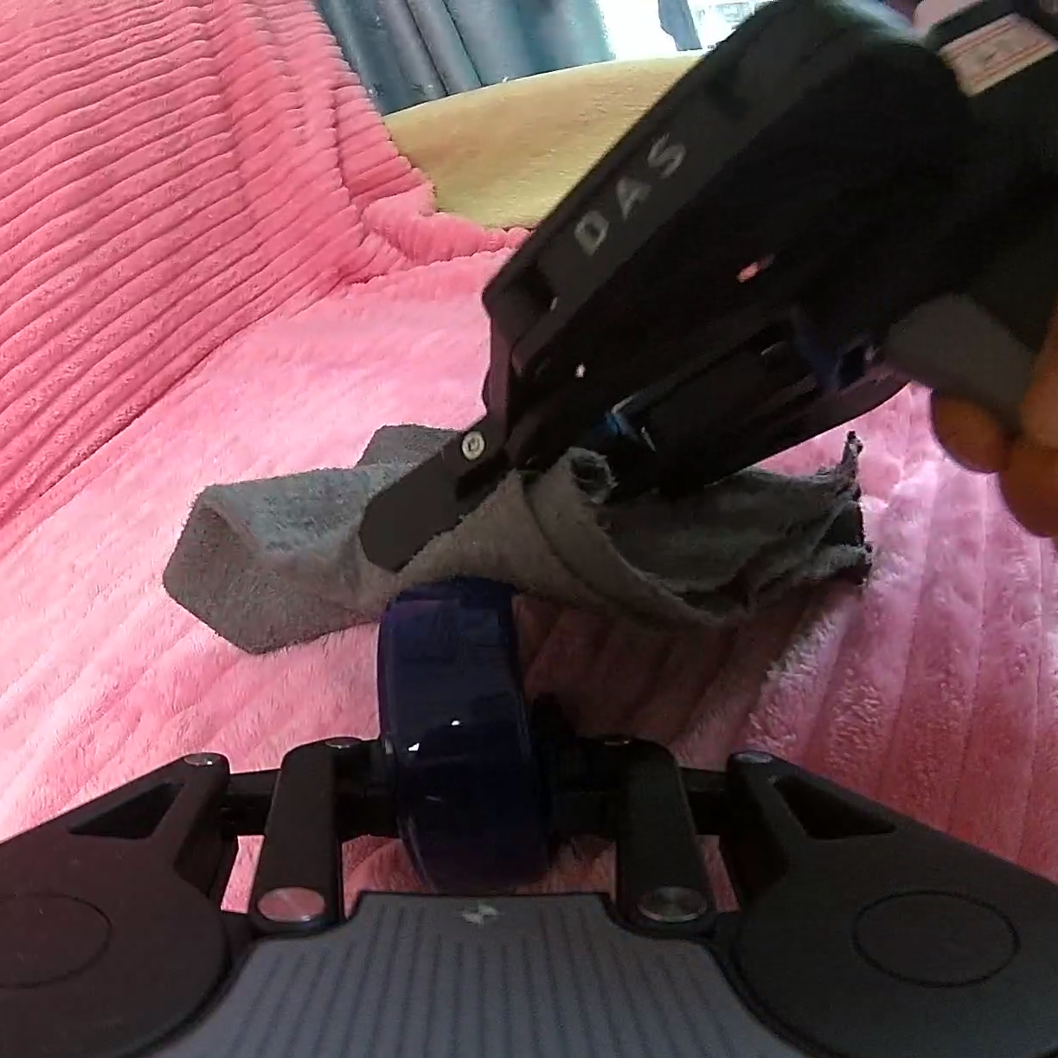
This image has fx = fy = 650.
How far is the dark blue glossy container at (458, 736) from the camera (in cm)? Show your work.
Real size ≈ 2.3 cm
Edge pixels: (390, 751), (531, 725)
Apparent size = √((531 − 390)² + (751 − 725)²) = 143 px
Distance = focal length × real size ÷ apparent size = 650 × 2.3 ÷ 143 = 10.5 cm
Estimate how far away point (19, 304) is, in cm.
29.6
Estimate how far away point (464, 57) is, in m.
0.45
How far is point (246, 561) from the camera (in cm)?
17.0
